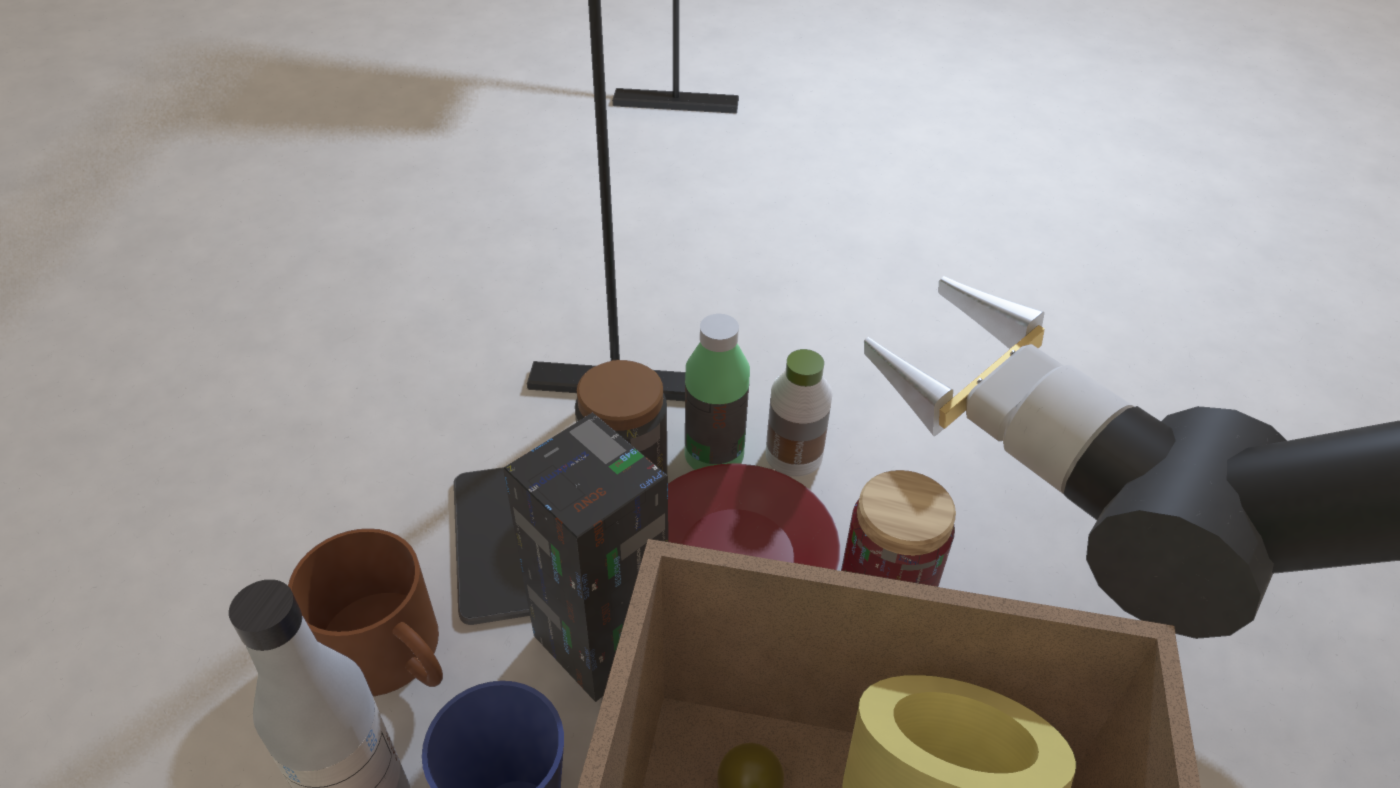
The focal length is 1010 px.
- How far away does the bottle at pixel (x=311, y=699) sit from the point where this was shot?
- The bottle at pixel (x=311, y=699) lies at roughly 526 mm from the camera.
- What is the Euclidean distance between the ball at pixel (x=750, y=768) and the box at pixel (x=584, y=541)?
- The estimated distance from the box at pixel (x=584, y=541) to the ball at pixel (x=750, y=768) is 184 mm.
- Distance between point (x=394, y=765) and the jar at pixel (x=901, y=529) please
- As the crow flies, point (x=394, y=765) to the jar at pixel (x=901, y=529) is 352 mm.
